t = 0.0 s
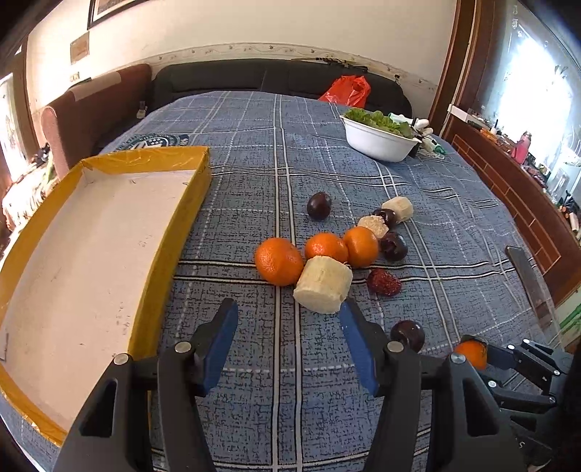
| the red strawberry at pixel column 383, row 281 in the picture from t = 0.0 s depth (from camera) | 6.8 in |
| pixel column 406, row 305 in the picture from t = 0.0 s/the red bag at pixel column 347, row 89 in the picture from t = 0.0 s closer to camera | pixel column 406, row 305 in the picture from t = 0.0 s |
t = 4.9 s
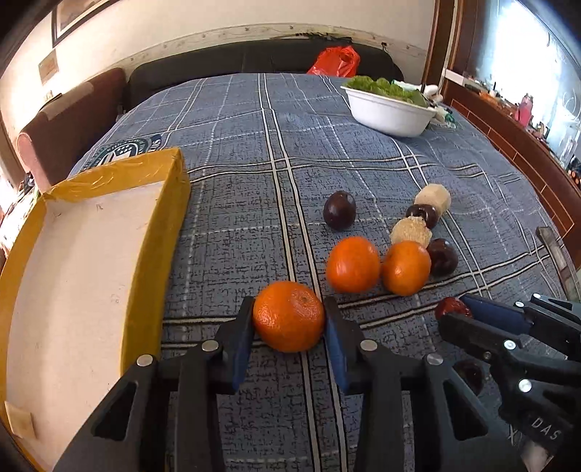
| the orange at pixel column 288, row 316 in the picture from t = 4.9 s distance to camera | 3.9 in |
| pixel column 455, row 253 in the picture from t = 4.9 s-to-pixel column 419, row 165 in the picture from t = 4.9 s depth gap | 3.5 in |
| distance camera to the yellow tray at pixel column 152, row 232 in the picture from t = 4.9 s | 4.6 in |
